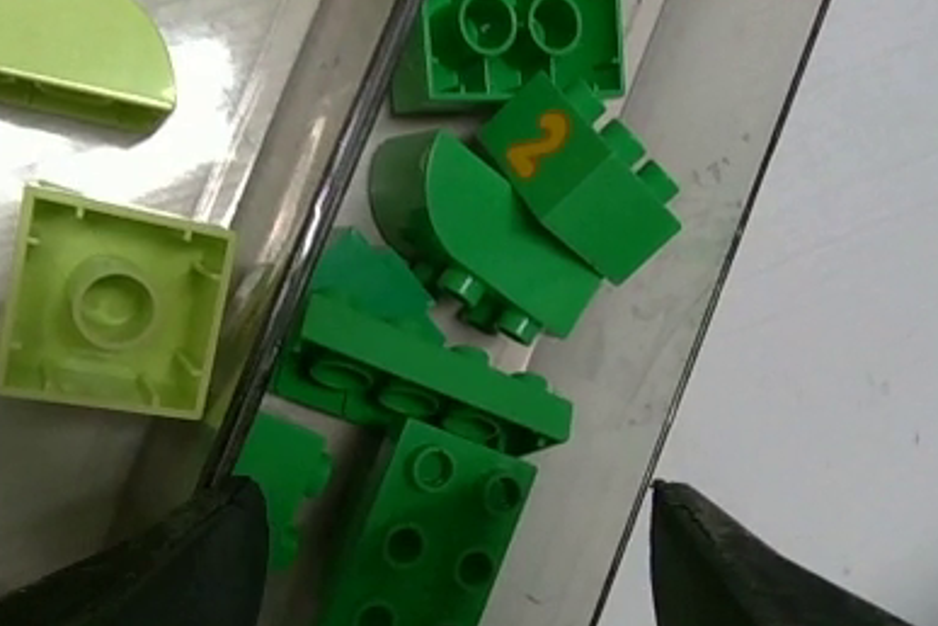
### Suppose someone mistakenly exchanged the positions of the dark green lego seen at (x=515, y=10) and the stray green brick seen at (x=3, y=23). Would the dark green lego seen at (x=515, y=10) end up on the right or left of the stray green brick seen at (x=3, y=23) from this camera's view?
Left

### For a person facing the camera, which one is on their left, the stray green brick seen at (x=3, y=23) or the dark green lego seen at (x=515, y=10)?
The dark green lego

